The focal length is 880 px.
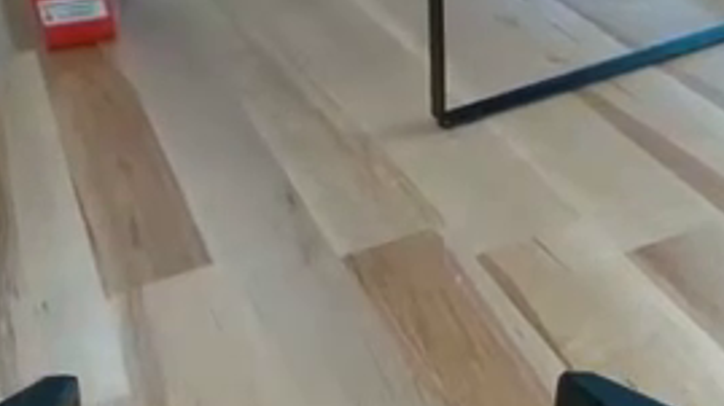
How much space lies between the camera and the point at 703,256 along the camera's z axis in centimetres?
32.2

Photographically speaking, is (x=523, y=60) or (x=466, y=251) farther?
(x=523, y=60)

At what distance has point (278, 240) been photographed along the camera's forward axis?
1.123 feet

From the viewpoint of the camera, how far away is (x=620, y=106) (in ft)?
1.311

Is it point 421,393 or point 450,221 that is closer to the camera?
point 421,393

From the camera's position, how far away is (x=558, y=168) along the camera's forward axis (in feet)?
1.205

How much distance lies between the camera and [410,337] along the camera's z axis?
0.978 ft

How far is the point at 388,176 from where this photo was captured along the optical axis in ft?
1.220

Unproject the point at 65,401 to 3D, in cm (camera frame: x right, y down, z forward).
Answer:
(-3.3, 2.2, 9.4)

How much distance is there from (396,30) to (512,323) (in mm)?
218

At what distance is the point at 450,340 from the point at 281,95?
0.180 m

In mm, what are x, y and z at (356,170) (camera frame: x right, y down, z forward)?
(-4, -13, 375)

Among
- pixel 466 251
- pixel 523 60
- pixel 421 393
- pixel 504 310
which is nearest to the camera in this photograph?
pixel 421 393

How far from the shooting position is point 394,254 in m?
0.332

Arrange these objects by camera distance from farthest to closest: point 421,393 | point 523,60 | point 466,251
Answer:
1. point 523,60
2. point 466,251
3. point 421,393

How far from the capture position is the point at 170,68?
46.0 centimetres

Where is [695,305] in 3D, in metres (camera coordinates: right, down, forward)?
(0.109, 0.034, 0.303)

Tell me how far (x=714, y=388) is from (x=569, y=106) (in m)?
0.162

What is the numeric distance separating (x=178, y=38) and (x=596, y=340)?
0.974 ft

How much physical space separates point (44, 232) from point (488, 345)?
189 mm

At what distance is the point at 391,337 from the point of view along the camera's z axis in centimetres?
29.8

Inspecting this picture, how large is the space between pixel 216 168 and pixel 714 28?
24.8cm
